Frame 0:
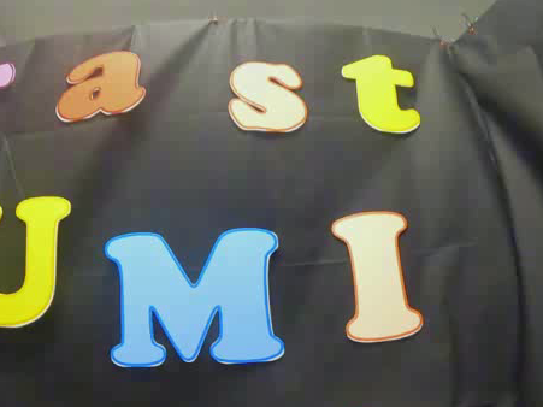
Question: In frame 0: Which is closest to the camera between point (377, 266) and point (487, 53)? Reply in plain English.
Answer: Point (377, 266) and point (487, 53) differ in depth, and the closer of them is point (377, 266).

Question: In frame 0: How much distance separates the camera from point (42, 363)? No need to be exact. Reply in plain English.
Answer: The distance between the lens and point (42, 363) is 64 centimetres.

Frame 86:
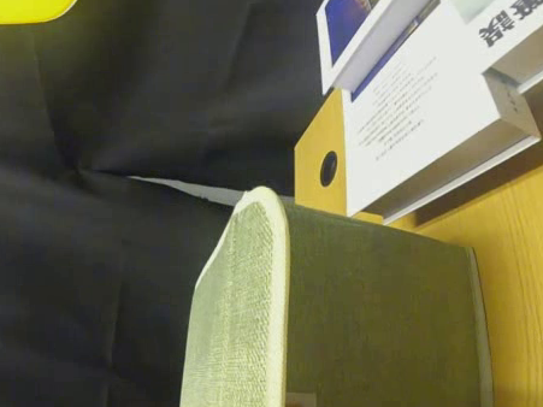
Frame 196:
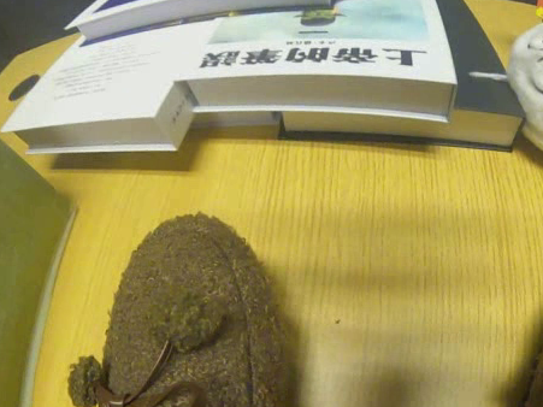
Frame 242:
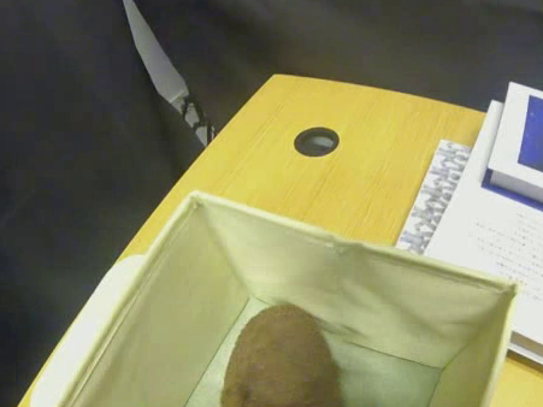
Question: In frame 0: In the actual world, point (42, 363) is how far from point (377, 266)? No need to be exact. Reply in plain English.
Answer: A straight line from point (42, 363) to point (377, 266) would be 74 centimetres long.

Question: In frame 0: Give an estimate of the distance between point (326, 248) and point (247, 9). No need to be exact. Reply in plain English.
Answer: A straight line from point (326, 248) to point (247, 9) would be 125 centimetres long.

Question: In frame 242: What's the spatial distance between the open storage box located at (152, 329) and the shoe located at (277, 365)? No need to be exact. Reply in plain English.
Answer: The estimated distance from the shoe located at (277, 365) to the open storage box located at (152, 329) is 9 centimetres.

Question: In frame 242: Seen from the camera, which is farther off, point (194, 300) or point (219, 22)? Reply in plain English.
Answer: Between point (194, 300) and point (219, 22), the more distant from the lens is point (219, 22).

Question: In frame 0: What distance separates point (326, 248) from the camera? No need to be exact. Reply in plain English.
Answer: Judging by eye, point (326, 248) is 80 centimetres from the camera.

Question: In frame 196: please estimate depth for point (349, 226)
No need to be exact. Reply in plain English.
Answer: The z-distance from the camera to point (349, 226) is 23 centimetres.

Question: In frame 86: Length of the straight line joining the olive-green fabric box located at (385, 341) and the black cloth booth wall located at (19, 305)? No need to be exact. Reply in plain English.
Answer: The olive-green fabric box located at (385, 341) and the black cloth booth wall located at (19, 305) sit about 92 centimetres from each other.

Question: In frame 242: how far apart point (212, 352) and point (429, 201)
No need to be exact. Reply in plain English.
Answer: Measured point to point, point (212, 352) and point (429, 201) are 26 centimetres apart.

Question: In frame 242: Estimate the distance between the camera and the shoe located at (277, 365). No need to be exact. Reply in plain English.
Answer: Along the camera's viewing axis, the shoe located at (277, 365) is 23 centimetres out.

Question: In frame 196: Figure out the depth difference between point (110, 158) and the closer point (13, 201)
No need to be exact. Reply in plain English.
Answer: Depth-wise, point (110, 158) exceeds point (13, 201) by 9 centimetres.

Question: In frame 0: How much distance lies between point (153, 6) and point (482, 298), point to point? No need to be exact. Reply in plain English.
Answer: The direct distance between point (153, 6) and point (482, 298) works out to 167 centimetres.

